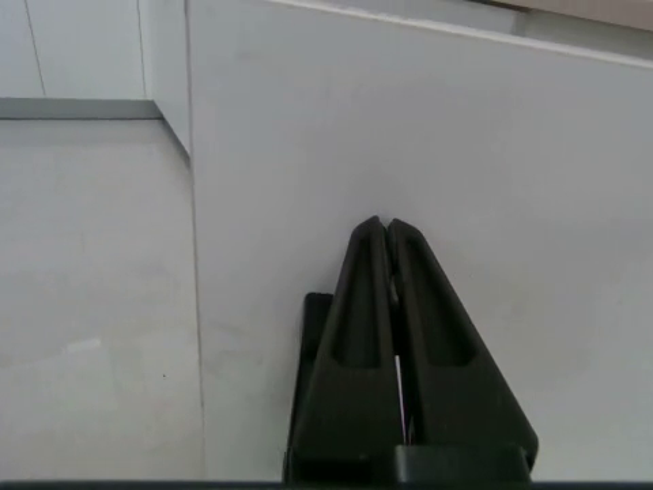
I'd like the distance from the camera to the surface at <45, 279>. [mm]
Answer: 1088 mm
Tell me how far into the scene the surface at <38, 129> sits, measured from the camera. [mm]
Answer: 1697 mm
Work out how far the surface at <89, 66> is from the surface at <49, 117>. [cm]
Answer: 25.3 cm
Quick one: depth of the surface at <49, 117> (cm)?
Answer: 162.5 cm
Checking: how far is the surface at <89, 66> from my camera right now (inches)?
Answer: 60.3 in
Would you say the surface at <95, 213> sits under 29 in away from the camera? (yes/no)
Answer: no
